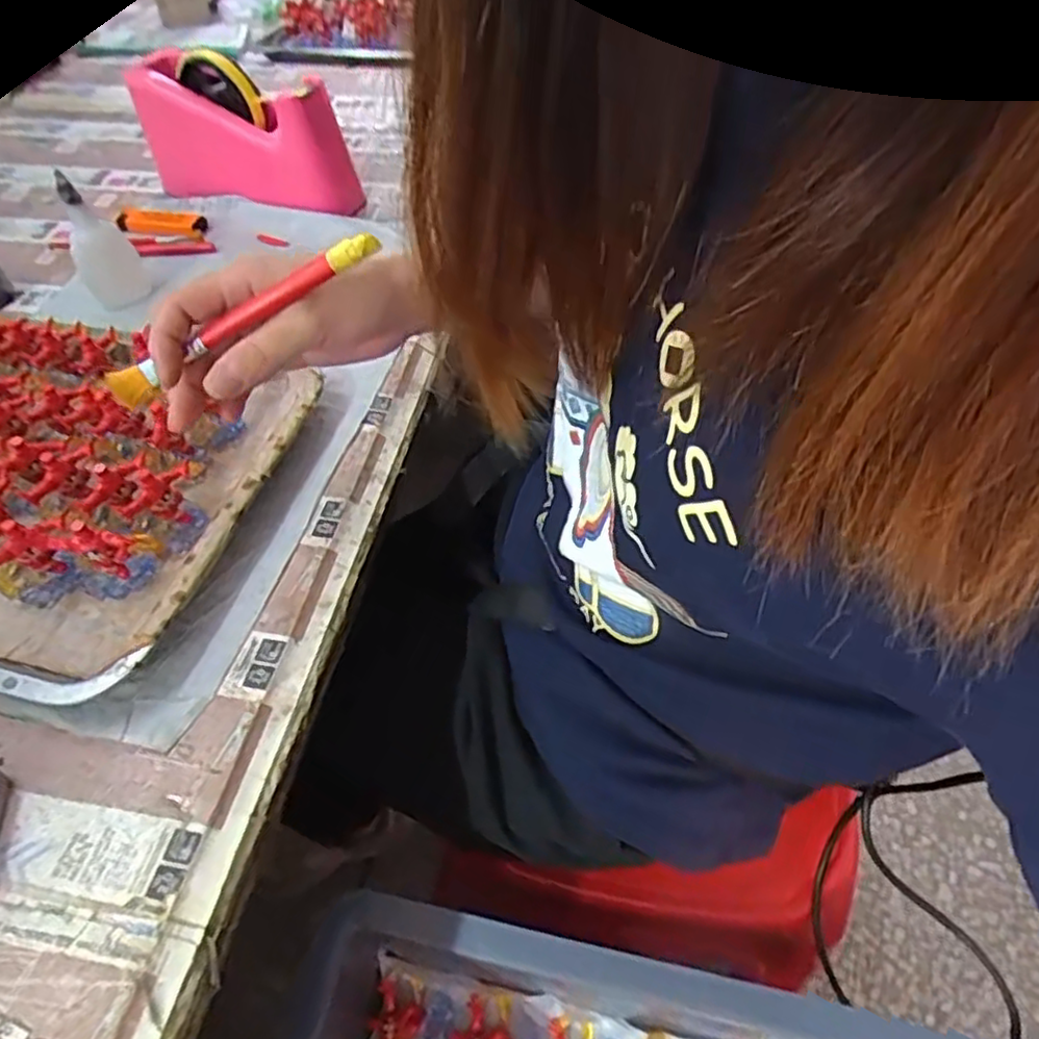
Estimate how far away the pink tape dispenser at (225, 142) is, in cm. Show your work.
Edges: (126, 71), (364, 206)
Physical size parallel to the image plane: about 23.9 cm
Size in the image = sqrt((364 - 126)^2 + (206 - 71)^2) = 274 px
Focal length: about 700 px
Distance from the camera = focal length * physical size / size in the image = 700 * 23.9 / 274 = 61.1 cm
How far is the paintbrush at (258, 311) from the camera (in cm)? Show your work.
Edges: (113, 397), (380, 244)
Physical size parallel to the image plane: about 13.7 cm
Size in the image = sqrt((380 - 113)^2 + (397 - 244)^2) = 308 px
Distance from the camera = focal length * physical size / size in the image = 700 * 13.7 / 308 = 31.1 cm
